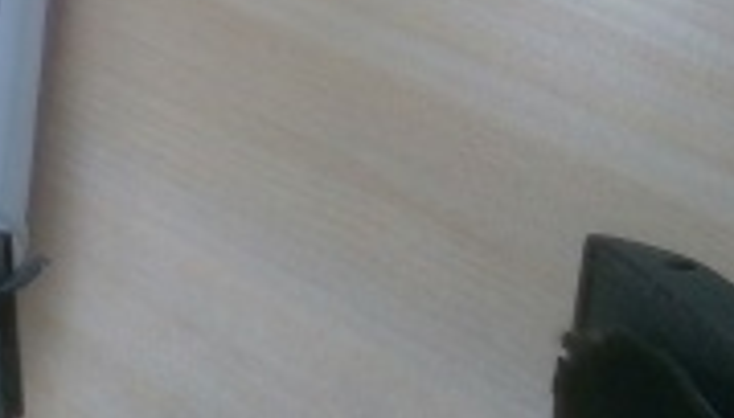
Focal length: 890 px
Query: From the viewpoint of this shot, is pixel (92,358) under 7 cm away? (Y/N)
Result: N
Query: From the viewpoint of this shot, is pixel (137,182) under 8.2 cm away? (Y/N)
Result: N
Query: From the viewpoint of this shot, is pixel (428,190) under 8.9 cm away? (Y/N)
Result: N
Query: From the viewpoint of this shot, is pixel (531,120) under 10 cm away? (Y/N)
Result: N
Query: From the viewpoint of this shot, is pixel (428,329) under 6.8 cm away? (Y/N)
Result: N
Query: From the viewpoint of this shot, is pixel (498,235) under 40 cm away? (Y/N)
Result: Y
